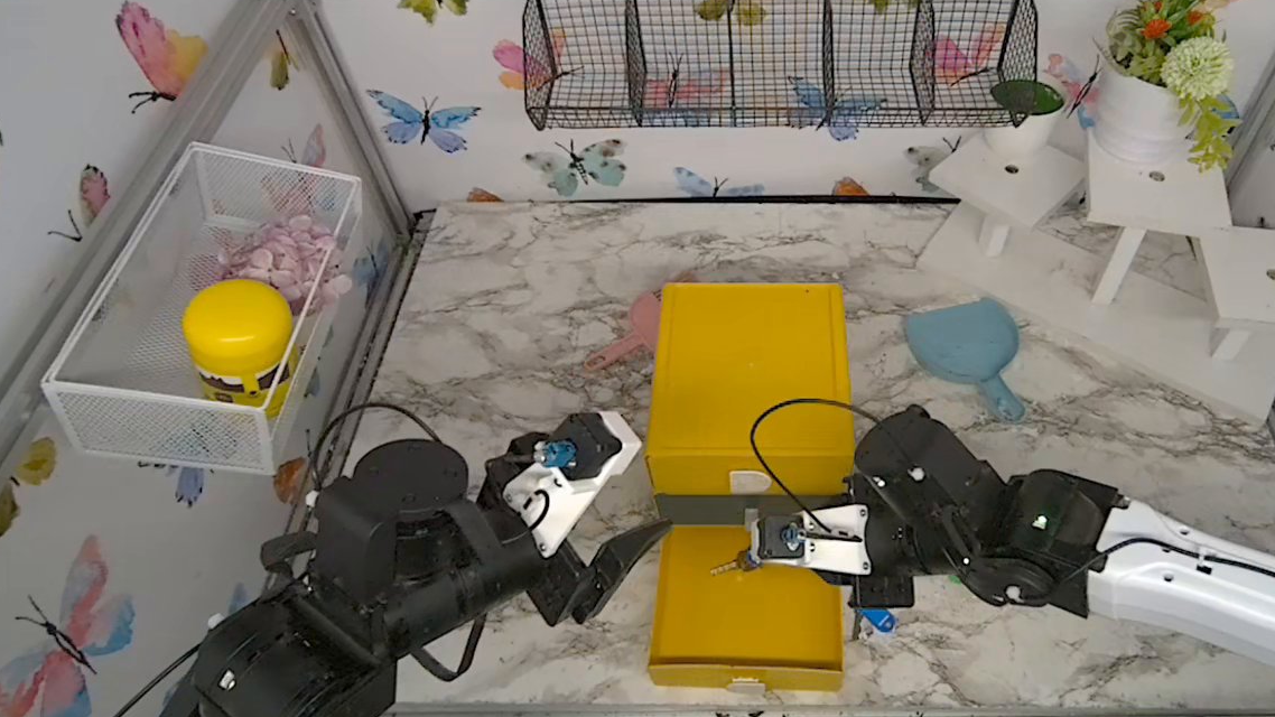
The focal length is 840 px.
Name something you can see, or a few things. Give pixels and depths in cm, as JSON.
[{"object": "white wire mesh basket", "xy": [202, 347], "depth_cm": 64.3}, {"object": "white pot with flowers", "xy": [1163, 91], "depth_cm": 86.7}, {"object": "yellow lidded jar", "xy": [236, 334], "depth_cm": 64.4}, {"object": "small white pot green plant", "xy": [1029, 110], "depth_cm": 102.8}, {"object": "white stepped plant stand", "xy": [1265, 287], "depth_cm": 95.1}, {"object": "pink flower bunch", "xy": [298, 255], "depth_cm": 70.4}]
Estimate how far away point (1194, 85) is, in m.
0.838
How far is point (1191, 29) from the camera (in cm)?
87.6
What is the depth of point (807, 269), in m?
1.182
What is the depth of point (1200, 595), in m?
0.481
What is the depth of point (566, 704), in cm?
82.5
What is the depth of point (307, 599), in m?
0.456
